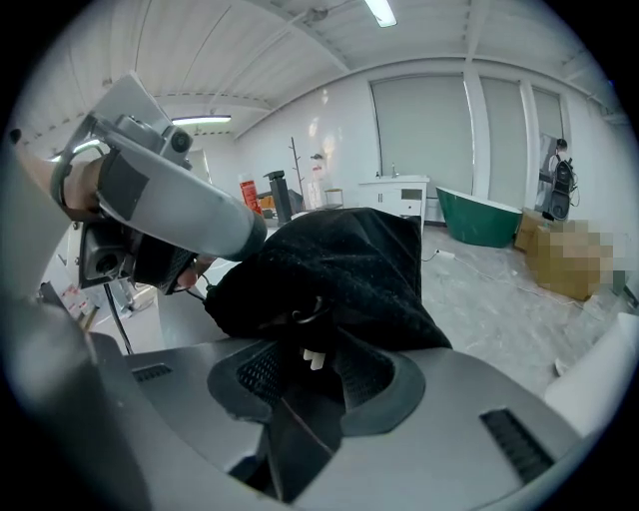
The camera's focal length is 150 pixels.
Of pixel x=382, y=198 and pixel x=247, y=120, the one nearer the lens is pixel x=382, y=198.
Of pixel x=350, y=119 and pixel x=251, y=162, the one farther from the camera is pixel x=251, y=162.
Looking at pixel x=242, y=140 and pixel x=385, y=130, the one further back is pixel x=242, y=140.
The straight-line distance between pixel x=410, y=160 and pixel x=382, y=198 is 0.9 m.
Pixel x=350, y=119 and pixel x=247, y=120 are 2.9 m apart.
Pixel x=410, y=160 has a depth from the camera of 2.1 m.
